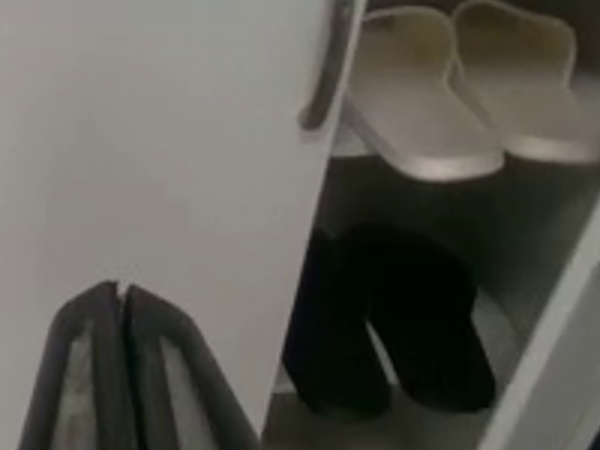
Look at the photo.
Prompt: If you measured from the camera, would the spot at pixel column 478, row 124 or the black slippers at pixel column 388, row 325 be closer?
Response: the spot at pixel column 478, row 124

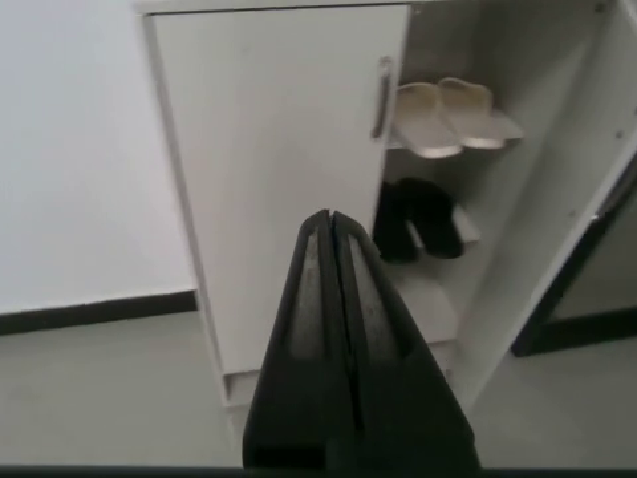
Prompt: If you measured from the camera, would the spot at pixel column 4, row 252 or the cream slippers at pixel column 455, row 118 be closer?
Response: the cream slippers at pixel column 455, row 118

